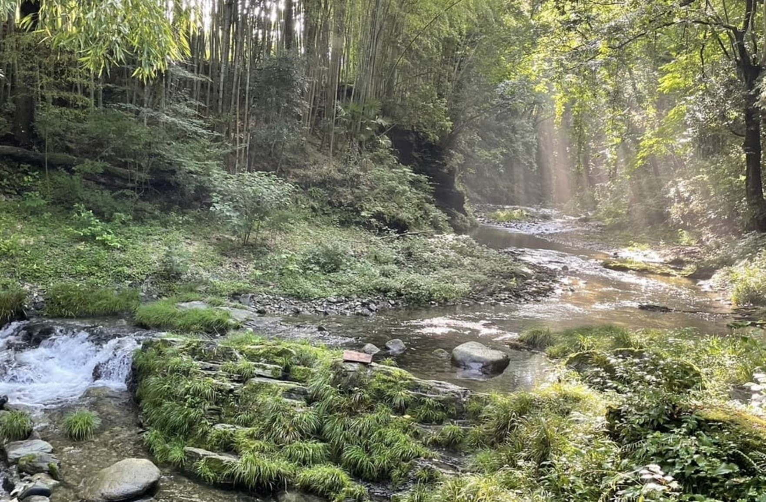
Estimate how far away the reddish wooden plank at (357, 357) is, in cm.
590.0
